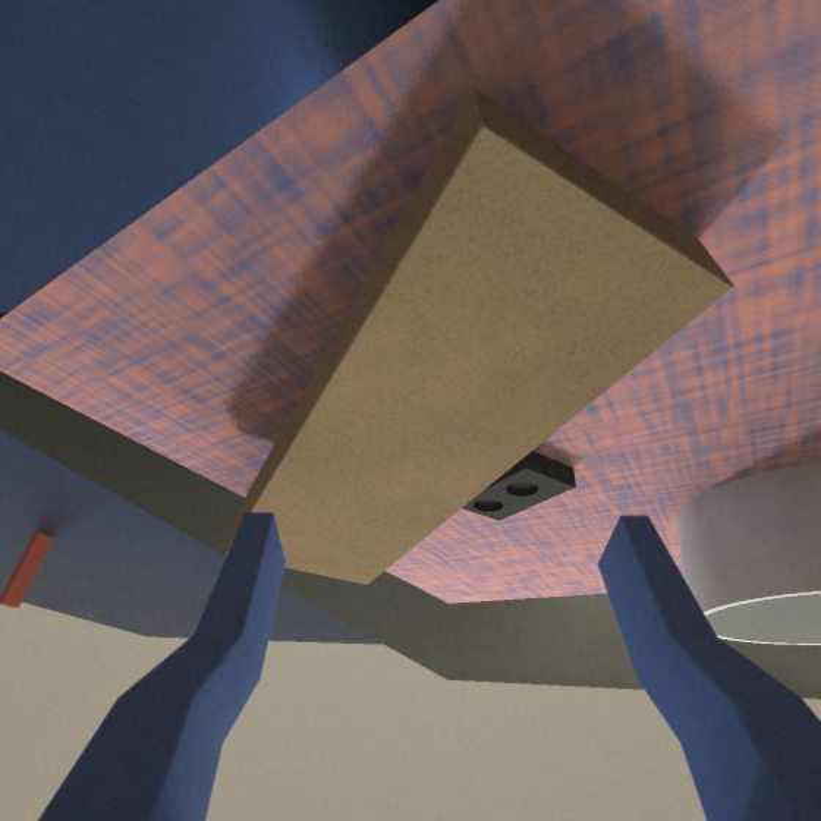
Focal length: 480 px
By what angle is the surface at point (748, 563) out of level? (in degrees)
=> Around 85°.
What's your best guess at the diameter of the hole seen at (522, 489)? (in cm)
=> Around 1.9cm.
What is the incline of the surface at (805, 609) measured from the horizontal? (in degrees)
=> Around 85°.
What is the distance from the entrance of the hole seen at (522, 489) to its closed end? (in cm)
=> Around 0.4cm.
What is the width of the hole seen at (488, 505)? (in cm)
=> Around 1.9cm.
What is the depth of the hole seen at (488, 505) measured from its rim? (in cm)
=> Around 0.5cm.
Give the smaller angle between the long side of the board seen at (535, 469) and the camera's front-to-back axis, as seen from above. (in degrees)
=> Around 28°.
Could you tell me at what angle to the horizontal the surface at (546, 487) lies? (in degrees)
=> Around 1°.
